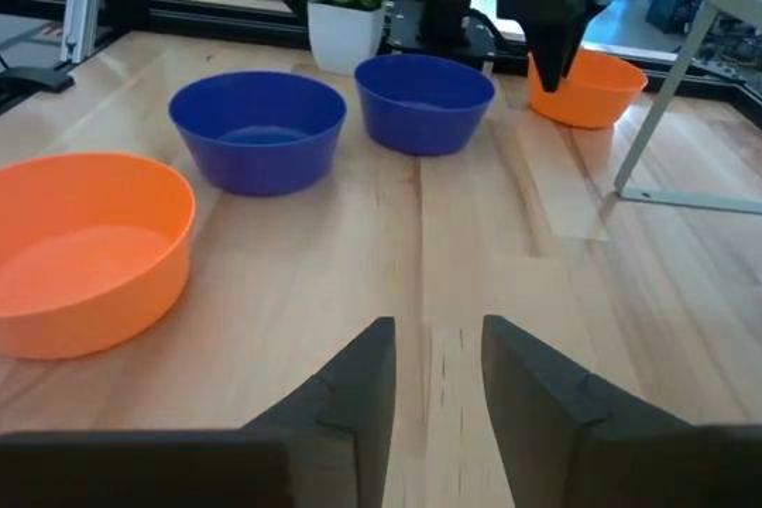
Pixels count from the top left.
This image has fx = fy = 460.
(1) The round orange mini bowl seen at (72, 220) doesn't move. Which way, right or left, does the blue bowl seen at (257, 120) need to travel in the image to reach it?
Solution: Left.
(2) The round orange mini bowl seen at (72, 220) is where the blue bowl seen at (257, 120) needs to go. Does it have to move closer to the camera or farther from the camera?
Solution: Closer.
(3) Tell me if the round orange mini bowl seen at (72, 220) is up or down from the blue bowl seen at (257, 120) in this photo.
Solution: Down.
